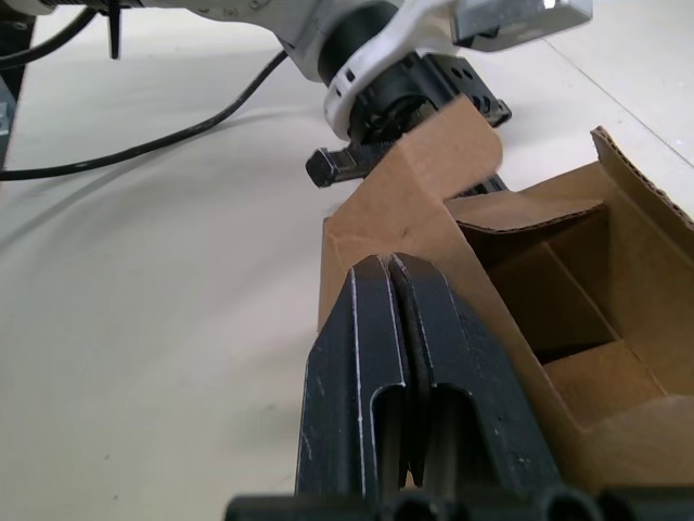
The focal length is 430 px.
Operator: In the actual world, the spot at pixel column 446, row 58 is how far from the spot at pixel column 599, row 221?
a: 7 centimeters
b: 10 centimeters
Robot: b
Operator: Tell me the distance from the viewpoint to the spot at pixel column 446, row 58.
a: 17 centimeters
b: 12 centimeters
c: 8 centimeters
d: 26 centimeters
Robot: a
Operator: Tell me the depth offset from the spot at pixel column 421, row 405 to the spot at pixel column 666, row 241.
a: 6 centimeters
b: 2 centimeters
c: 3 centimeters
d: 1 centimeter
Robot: c
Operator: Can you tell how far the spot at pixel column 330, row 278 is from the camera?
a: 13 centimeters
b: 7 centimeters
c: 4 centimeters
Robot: a
